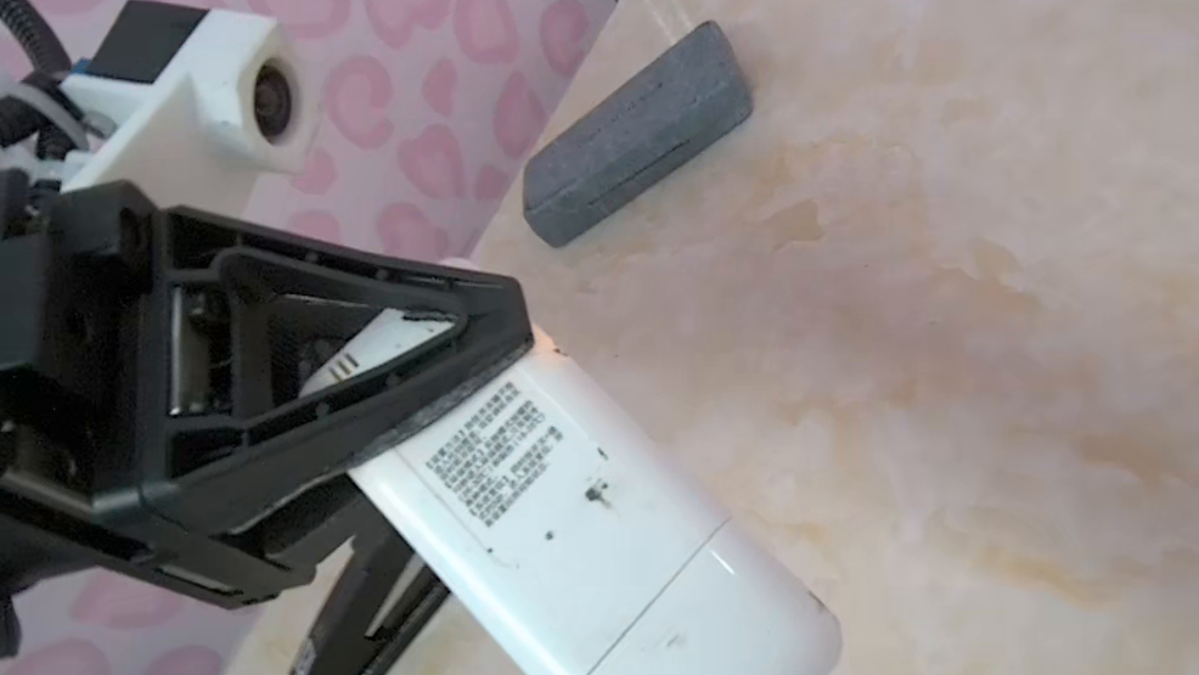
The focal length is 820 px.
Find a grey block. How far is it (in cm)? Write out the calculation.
Pixel: (682, 103)
Endpoints: (527, 219), (736, 62)
Size in the image = √((736 − 527)² + (219 − 62)²) = 261 px
Actual size ≈ 15.9 cm
Distance = focal length × actual size ÷ size in the image = 820 × 15.9 ÷ 261 = 50.0 cm
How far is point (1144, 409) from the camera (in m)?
0.32
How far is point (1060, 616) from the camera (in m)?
0.30
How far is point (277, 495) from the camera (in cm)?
17.3
